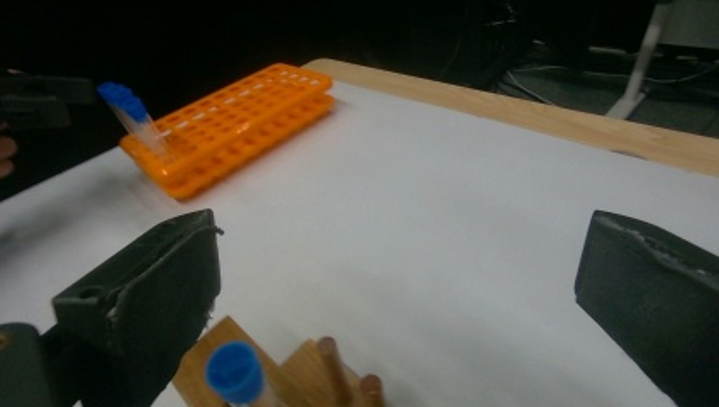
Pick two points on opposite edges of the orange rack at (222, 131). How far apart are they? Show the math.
True size ≈ 23.6 cm
Edge pixels: (147, 172), (331, 81)
Size in pixels = √((331 − 147)² + (172 − 81)²) = 205 px
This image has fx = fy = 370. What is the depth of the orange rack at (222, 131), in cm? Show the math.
Distance from the camera = focal length × true size / size in pixels = 370 × 23.6 / 205 = 42.6 cm
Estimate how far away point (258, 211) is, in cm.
37.0
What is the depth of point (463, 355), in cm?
23.3
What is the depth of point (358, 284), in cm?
28.7
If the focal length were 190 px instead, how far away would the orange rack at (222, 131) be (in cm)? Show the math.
Distance from the camera = focal length × true size / size in pixels = 190 × 23.6 / 205 = 21.9 cm
